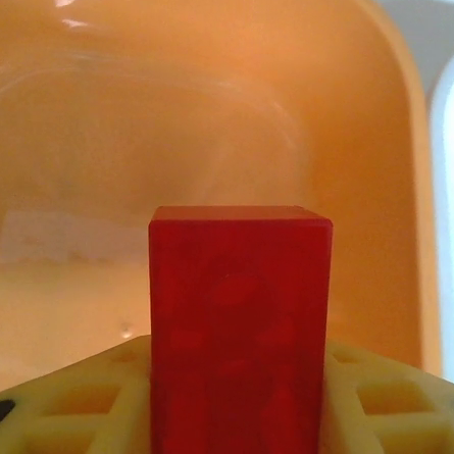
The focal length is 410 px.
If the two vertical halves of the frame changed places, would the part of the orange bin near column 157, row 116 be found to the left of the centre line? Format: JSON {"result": "no"}
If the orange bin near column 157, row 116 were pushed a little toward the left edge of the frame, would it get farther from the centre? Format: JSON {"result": "yes"}
